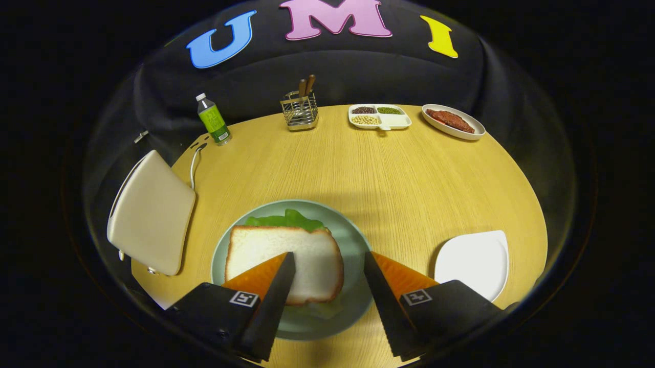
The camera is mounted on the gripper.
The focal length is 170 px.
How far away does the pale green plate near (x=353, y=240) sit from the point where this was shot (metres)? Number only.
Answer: 0.176
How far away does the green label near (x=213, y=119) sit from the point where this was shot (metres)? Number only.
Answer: 0.368
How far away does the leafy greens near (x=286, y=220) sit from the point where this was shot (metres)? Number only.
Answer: 0.201
